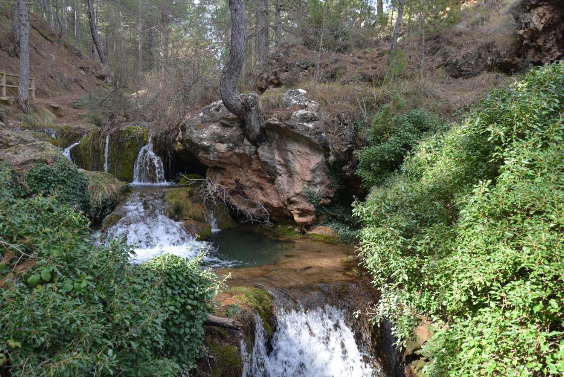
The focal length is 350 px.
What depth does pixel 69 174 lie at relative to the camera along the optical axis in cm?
807

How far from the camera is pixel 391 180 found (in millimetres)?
8212

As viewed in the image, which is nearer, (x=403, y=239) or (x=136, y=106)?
(x=403, y=239)

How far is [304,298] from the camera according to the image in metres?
5.99

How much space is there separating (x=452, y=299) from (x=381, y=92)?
8.27 metres

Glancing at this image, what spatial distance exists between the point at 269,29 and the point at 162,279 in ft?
47.2

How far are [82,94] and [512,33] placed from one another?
68.3 feet

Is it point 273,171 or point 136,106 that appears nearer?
point 273,171

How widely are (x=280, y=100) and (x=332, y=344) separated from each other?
24.4 feet

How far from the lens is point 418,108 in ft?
33.7

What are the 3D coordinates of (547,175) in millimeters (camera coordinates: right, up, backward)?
(2904, 141, -4007)

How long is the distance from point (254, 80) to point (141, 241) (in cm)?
765

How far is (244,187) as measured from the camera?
11323 millimetres

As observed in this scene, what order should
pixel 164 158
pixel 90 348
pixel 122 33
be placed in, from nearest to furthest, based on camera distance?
1. pixel 90 348
2. pixel 164 158
3. pixel 122 33

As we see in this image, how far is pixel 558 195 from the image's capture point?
3.71 metres

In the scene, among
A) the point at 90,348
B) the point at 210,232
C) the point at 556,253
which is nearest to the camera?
the point at 90,348

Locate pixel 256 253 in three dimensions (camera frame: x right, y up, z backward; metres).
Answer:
(-0.63, -1.61, -8.71)

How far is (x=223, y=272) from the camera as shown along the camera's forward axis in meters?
6.98

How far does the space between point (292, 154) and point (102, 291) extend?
805 centimetres

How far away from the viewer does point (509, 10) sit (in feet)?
42.3

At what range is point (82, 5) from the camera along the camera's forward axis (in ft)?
94.1

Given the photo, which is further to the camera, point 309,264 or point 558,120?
point 309,264

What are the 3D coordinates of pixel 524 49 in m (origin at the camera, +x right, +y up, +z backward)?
(7.90, 4.54, -12.03)
